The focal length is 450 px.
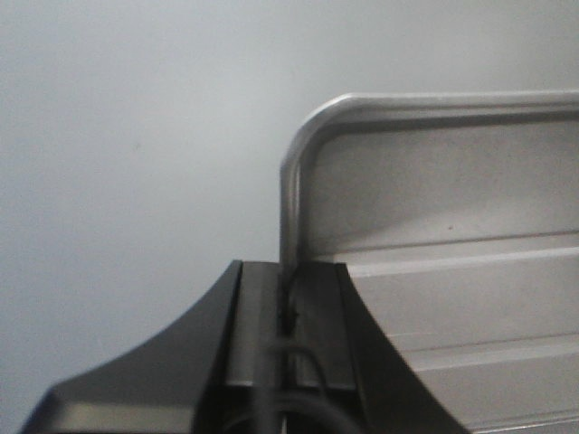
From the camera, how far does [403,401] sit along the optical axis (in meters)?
0.068

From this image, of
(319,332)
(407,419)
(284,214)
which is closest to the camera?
(407,419)

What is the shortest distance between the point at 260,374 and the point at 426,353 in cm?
10.9

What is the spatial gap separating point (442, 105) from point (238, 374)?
9.4 cm

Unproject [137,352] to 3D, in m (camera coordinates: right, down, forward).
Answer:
(-0.024, 0.026, 0.076)

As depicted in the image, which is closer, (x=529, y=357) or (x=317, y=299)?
(x=317, y=299)

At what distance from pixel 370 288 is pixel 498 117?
0.068 metres

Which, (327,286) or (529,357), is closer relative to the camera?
(327,286)

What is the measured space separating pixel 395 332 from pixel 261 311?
3.25 inches

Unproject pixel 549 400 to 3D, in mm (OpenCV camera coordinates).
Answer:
(104, 79, 173)

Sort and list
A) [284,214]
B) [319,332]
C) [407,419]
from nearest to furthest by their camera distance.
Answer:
1. [407,419]
2. [319,332]
3. [284,214]

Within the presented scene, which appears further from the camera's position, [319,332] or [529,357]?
[529,357]

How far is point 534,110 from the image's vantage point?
0.465 ft

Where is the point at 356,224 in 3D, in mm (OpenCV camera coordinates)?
(25, 9, 143)

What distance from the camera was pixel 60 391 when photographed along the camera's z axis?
0.198 feet

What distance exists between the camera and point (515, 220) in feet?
0.523

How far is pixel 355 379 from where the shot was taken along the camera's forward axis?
73 mm

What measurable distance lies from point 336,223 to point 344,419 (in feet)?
0.245

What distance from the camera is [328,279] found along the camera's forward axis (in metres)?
0.107

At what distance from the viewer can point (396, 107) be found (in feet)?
0.397

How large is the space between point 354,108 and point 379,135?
22mm

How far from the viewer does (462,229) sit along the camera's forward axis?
157 mm

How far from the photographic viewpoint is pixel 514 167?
0.494 ft
